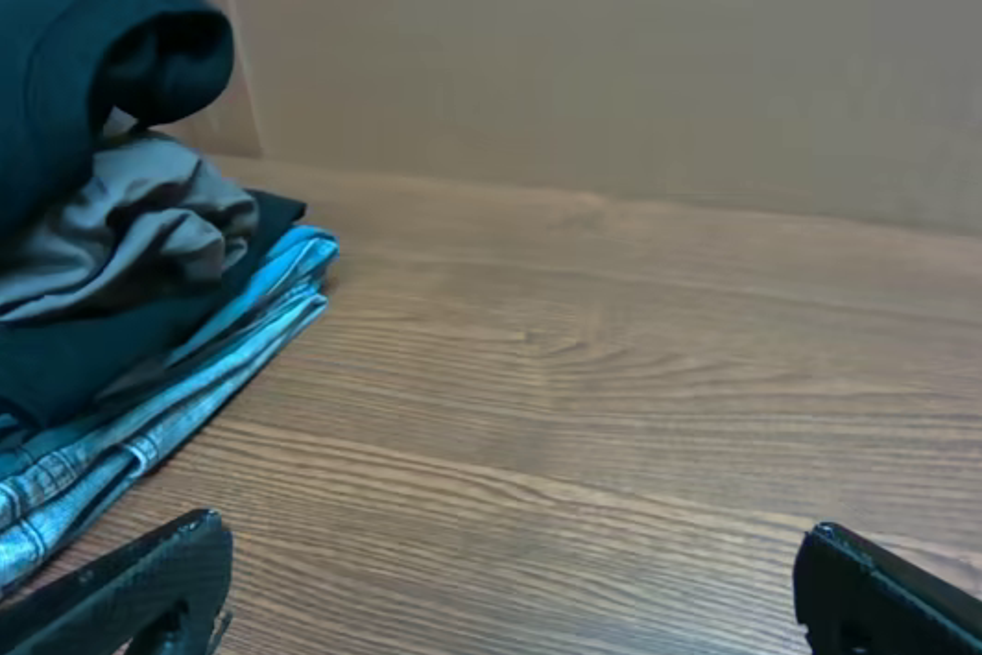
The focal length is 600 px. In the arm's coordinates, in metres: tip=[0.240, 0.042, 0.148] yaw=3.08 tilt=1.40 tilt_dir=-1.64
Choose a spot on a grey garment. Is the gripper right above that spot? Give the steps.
Grey garment: at (144, 237)
Going straight down, the gripper lands: below the picture
Offset right in the picture ≈ -0.170 m
Offset up in the picture ≈ 0.188 m
Picture right, in the arm's axes = (cos(yaw), sin(yaw)) = (cos(3.08), sin(3.08)) = (-0.998, 0.062)
Picture up, in the arm's axes = (-sin(yaw), cos(yaw)) = (-0.062, -0.998)
Move = offset right · picture right + offset up · picture up = -0.170 · (-0.998, 0.062) + 0.188 · (-0.062, -0.998) = (0.158, -0.198) m
New position = tip + move = (0.240, 0.042) + (0.158, -0.198) = (0.398, -0.156) m
Distance to move = √(0.158² + (-0.198)²) = 0.253 m
Lined up (within 0.02 m)? 0.253 ≥ 0.02, so no
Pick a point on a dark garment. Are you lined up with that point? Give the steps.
Dark garment: at (39, 368)
Going straight down, the gripper lands: below the picture
Offset right in the picture ≈ -0.187 m
Offset up in the picture ≈ 0.124 m
Picture right, in the arm's axes = (cos(yaw), sin(yaw)) = (cos(3.08), sin(3.08)) = (-0.998, 0.062)
Picture up, in the arm's axes = (-sin(yaw), cos(yaw)) = (-0.062, -0.998)
Move = offset right · picture right + offset up · picture up = -0.187 · (-0.998, 0.062) + 0.124 · (-0.062, -0.998) = (0.179, -0.135) m
New position = tip + move = (0.240, 0.042) + (0.179, -0.135) = (0.419, -0.093) m
Distance to move = √(0.179² + (-0.135)²) = 0.224 m
Lined up (within 0.02 m)? 0.224 ≥ 0.02, so no
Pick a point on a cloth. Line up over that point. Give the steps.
Cloth: at (2, 528)
Going straight down, the gripper lands: below the picture
Offset right in the picture ≈ -0.206 m
Offset up in the picture ≈ 0.091 m
Picture right, in the arm's axes = (cos(yaw), sin(yaw)) = (cos(3.08), sin(3.08)) = (-0.998, 0.062)
Picture up, in the arm's axes = (-sin(yaw), cos(yaw)) = (-0.062, -0.998)
Move = offset right · picture right + offset up · picture up = -0.206 · (-0.998, 0.062) + 0.091 · (-0.062, -0.998) = (0.200, -0.104) m
New position = tip + move = (0.240, 0.042) + (0.200, -0.104) = (0.440, -0.062) m
Distance to move = √(0.200² + (-0.104)²) = 0.225 m
Lined up already (within 0.02 m)? 0.225 ≥ 0.02, so no
